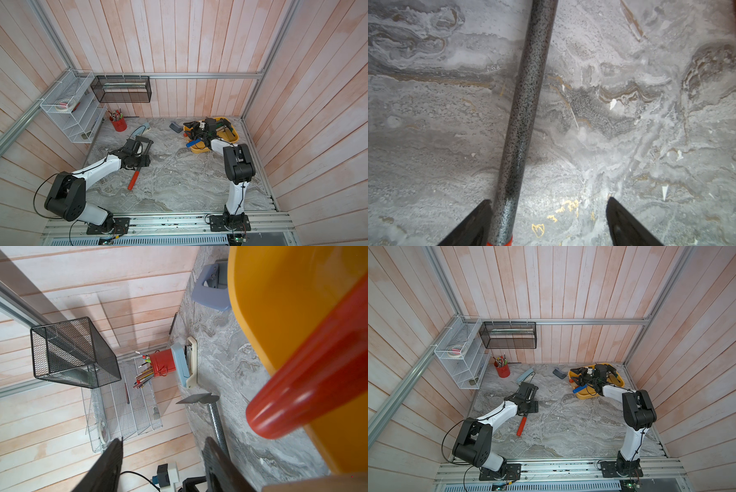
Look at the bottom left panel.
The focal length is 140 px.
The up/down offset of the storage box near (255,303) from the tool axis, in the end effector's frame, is 7.6 cm up.
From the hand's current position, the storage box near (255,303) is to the right.
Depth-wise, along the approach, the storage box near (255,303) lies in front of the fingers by 6.1 cm.
